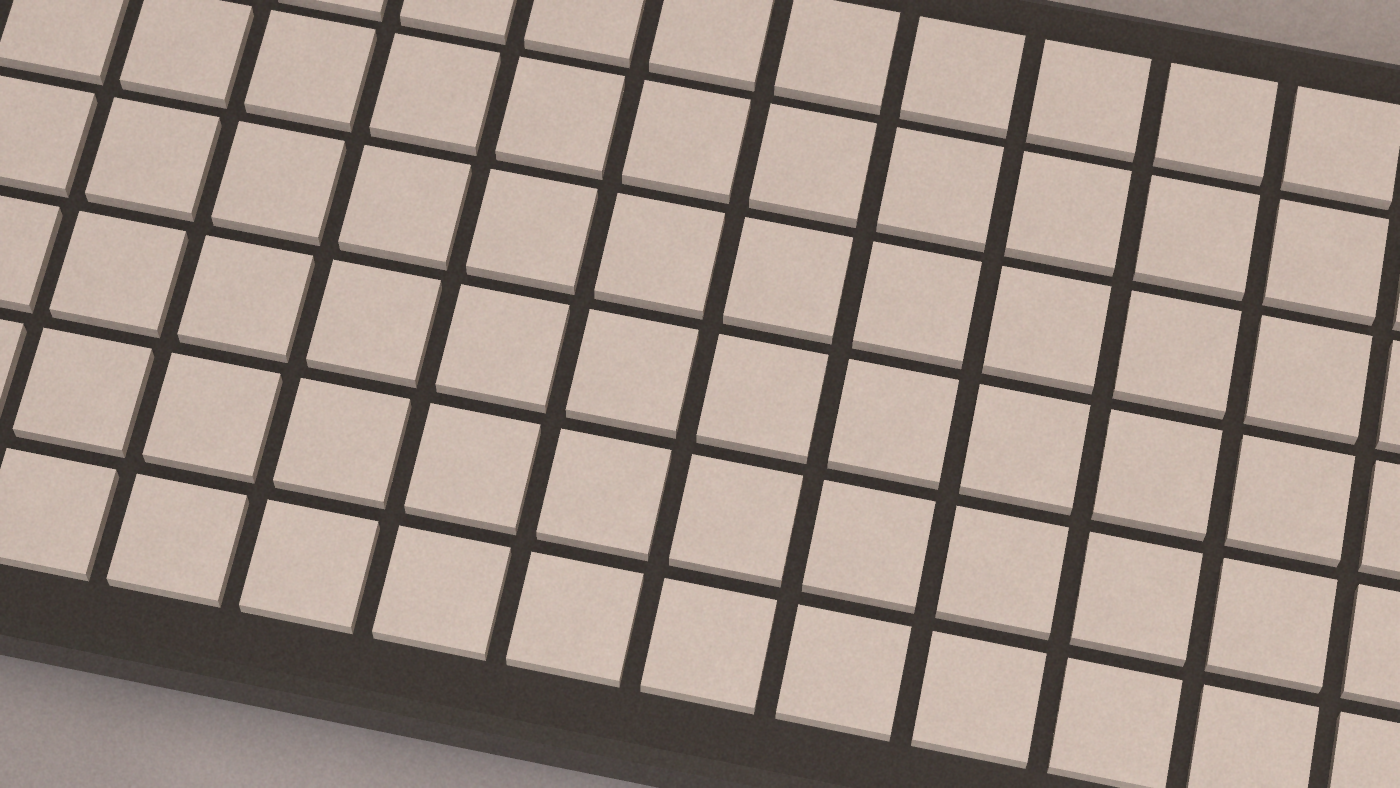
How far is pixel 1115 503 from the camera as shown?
48.9 cm

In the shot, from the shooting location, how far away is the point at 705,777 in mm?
479

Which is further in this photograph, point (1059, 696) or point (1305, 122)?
point (1305, 122)

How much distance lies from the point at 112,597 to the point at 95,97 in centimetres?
7.8

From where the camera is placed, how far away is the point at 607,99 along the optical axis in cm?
51.3

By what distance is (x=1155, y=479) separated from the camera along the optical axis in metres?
0.491

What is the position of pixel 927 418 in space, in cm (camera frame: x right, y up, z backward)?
(3.2, -0.3, -49.4)

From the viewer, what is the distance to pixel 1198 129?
1.681 ft

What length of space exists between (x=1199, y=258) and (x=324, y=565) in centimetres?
13.4

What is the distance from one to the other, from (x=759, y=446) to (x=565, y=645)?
0.132 ft

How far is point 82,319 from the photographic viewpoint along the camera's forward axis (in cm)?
50.1

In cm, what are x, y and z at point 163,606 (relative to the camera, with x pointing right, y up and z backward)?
(-7.5, -3.0, -48.5)

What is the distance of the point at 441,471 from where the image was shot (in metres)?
0.490

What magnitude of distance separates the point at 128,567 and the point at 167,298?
0.042 metres

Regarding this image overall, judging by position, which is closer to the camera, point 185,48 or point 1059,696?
point 1059,696

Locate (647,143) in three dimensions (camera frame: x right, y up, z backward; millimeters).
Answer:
(-8, 37, -511)

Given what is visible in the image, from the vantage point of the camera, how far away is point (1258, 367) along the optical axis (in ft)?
1.632

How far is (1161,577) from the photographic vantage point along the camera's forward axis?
485mm

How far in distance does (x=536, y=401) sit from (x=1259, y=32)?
5.17 inches

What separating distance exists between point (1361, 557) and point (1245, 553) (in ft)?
0.053
